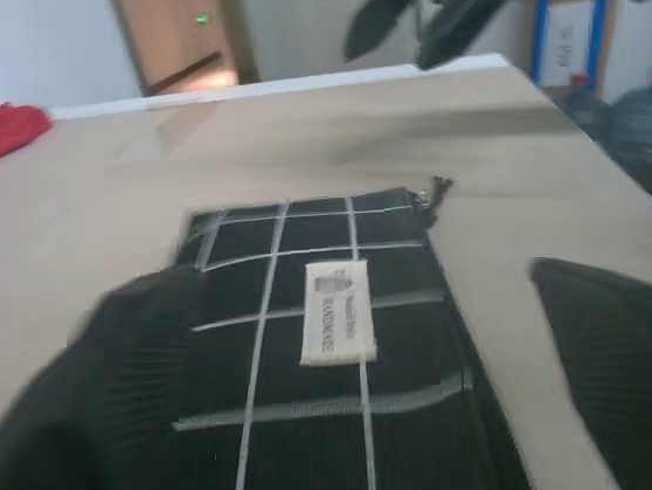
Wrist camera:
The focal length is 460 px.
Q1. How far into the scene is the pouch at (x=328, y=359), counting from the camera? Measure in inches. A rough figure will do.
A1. 6 inches

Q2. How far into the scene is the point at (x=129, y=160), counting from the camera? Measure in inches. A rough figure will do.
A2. 18 inches

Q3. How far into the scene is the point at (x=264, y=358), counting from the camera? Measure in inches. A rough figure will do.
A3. 7 inches

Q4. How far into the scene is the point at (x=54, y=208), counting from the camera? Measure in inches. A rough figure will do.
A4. 15 inches

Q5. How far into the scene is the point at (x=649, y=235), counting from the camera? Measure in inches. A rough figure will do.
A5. 9 inches

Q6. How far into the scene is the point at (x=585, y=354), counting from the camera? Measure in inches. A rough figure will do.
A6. 3 inches

